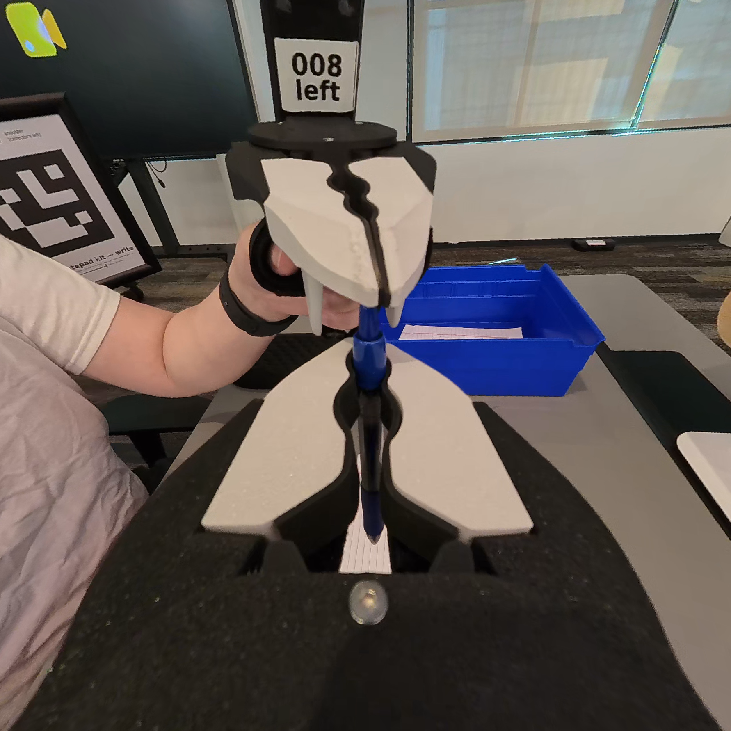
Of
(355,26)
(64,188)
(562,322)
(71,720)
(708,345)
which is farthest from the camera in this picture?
(64,188)

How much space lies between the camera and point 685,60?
2093mm

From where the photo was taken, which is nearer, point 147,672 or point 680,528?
point 147,672

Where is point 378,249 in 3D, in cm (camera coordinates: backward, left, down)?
(-9.8, -0.4, -3.4)

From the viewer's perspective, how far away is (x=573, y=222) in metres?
2.655

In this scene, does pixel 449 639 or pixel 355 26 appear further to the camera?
pixel 355 26

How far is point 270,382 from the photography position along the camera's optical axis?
19.21 inches

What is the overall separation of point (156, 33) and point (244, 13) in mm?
1014

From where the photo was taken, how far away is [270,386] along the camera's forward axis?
1.604ft

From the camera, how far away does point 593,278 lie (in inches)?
27.24

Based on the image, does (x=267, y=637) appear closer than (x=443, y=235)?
Yes

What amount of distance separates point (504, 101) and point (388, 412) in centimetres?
301.9

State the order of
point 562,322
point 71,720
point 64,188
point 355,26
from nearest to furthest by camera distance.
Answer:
1. point 71,720
2. point 355,26
3. point 562,322
4. point 64,188

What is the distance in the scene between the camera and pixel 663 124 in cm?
228.3

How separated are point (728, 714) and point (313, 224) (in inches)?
15.37

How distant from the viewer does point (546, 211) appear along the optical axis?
2.626 m

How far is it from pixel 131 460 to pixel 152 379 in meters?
0.589

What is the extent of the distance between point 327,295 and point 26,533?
0.345 metres

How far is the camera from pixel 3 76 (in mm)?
1319

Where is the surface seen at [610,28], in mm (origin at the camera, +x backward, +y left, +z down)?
(-2047, -1499, -2062)

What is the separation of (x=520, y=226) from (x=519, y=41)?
3.700ft

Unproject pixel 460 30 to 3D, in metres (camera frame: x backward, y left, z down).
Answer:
(-2.119, -0.598, -2.107)

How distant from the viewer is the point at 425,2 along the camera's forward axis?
2066 millimetres
